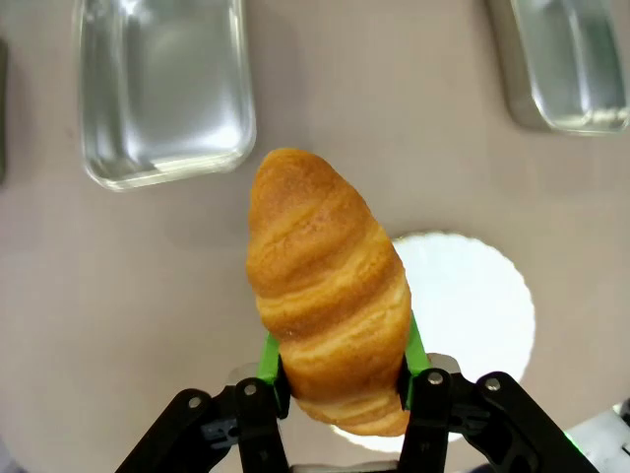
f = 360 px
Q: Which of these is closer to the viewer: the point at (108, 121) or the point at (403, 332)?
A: point at (403, 332)
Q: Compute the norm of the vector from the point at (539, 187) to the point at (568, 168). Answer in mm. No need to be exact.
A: 44
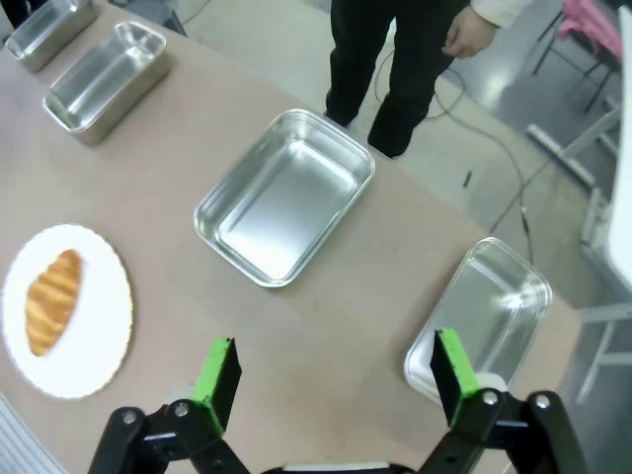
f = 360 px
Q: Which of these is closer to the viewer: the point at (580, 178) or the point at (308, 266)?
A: point at (308, 266)
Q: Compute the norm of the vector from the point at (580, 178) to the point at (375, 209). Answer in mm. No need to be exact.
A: 1698
